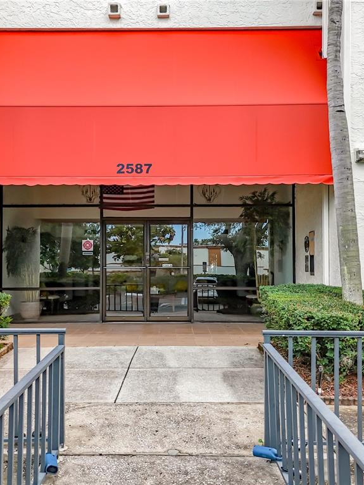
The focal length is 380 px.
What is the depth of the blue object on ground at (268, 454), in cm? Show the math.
Opposite edges: (252, 449), (281, 457)
Real span ≈ 26.0 cm
Apparent span = √((281 - 252)² + (457 - 449)²) = 30 px
Distance from the camera = focal length · real span / apparent span = 380 · 26.0 / 30 = 329.3 cm
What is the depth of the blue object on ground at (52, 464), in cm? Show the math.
Opposite edges: (51, 453), (50, 474)
Real span ≈ 17.3 cm
Apparent span = √((51 - 50)² + (474 - 453)²) = 21 px
Distance from the camera = focal length · real span / apparent span = 380 · 17.3 / 21 = 313.0 cm
